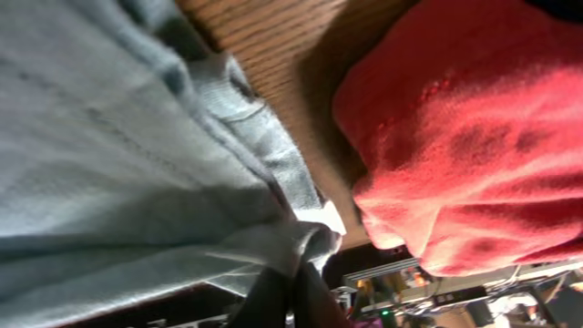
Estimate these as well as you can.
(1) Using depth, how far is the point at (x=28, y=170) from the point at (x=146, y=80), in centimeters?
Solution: Looks like 4.3 centimeters.
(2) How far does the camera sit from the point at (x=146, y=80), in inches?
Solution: Maybe 2.6 inches.
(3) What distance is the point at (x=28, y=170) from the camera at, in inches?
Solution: I'd estimate 3.0 inches.
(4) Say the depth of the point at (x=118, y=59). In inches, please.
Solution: Approximately 2.4 inches.
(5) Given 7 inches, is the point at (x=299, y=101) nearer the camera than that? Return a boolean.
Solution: true
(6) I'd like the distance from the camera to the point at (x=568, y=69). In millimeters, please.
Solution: It's roughly 50 millimeters from the lens.
